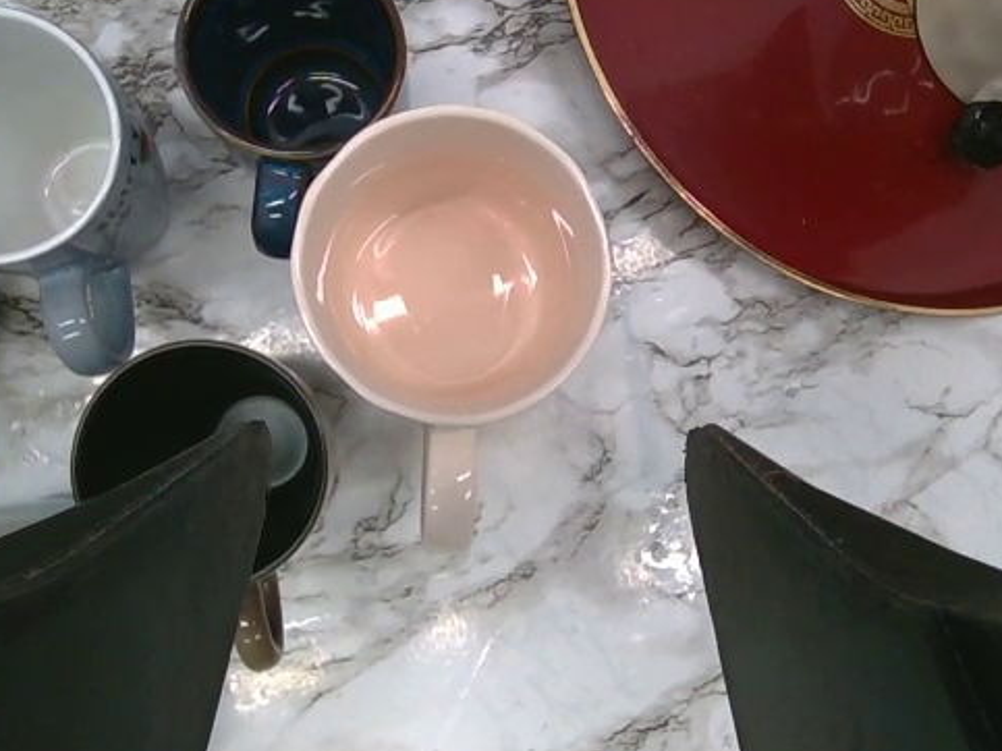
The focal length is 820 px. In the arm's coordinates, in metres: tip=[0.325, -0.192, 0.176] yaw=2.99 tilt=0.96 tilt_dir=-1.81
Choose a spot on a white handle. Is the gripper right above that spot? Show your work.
White handle: pixel (451, 447)
Spot straight below the gripper: (452, 433)
Gap right in the picture: about -0.001 m
Gap up in the picture: about -0.003 m
Picture right, in the arm's axes = (cos(yaw), sin(yaw)) = (cos(2.99), sin(2.99)) = (-0.989, 0.151)
Picture up, in the arm's axes = (-sin(yaw), cos(yaw)) = (-0.151, -0.989)
Move = gap right * picture right + gap up * picture up = -0.001 * (-0.989, 0.151) + (-0.003) * (-0.151, -0.989) = (0.001, 0.003) m
New position = tip + move = (0.325, -0.192) + (0.001, 0.003) = (0.326, -0.189) m
Distance to move = sqrt(0.001^2 + 0.003^2) = 0.003 m
Lined up (within 0.02 m)? 0.003 < 0.02, so yes
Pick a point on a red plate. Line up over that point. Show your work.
Red plate: pixel (749, 42)
Spot straight below the gripper: (452, 433)
Gap right in the picture: about 0.120 m
Gap up in the picture: about 0.152 m
Picture right, in the arm's axes = (cos(yaw), sin(yaw)) = (cos(2.99), sin(2.99)) = (-0.989, 0.151)
Picture up, in the arm's axes = (-sin(yaw), cos(yaw)) = (-0.151, -0.989)
Move = gap right * picture right + gap up * picture up = 0.120 * (-0.989, 0.151) + 0.152 * (-0.151, -0.989) = (-0.142, -0.132) m
New position = tip + move = (0.325, -0.192) + (-0.142, -0.132) = (0.183, -0.324) m
Distance to move = sqrt((-0.142)^2 + (-0.132)^2) = 0.194 m
Already lined up (within 0.02 m)? 0.194 >= 0.02, so no
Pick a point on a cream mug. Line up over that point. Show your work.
Cream mug: pixel (451, 252)
Spot straight below the gripper: (452, 433)
Gap right in the picture: about 0.003 m
Gap up in the picture: about 0.066 m
Picture right, in the arm's axes = (cos(yaw), sin(yaw)) = (cos(2.99), sin(2.99)) = (-0.989, 0.151)
Picture up, in the arm's axes = (-sin(yaw), cos(yaw)) = (-0.151, -0.989)
Move = gap right * picture right + gap up * picture up = 0.003 * (-0.989, 0.151) + 0.066 * (-0.151, -0.989) = (-0.013, -0.065) m
New position = tip + move = (0.325, -0.192) + (-0.013, -0.065) = (0.312, -0.257) m
Distance to move = sqrt((-0.013)^2 + (-0.065)^2) = 0.066 m
Already lined up (within 0.02 m)? 0.066 >= 0.02, so no
